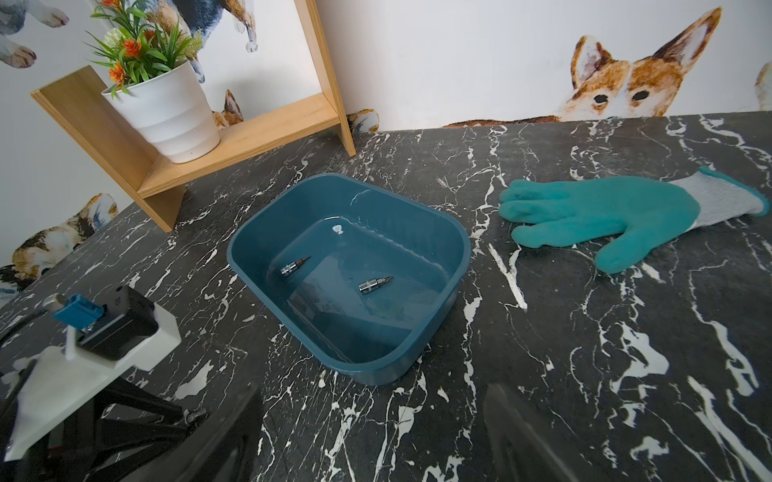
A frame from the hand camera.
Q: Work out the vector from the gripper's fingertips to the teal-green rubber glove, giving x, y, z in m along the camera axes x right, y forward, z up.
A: (0.266, 0.176, 0.084)
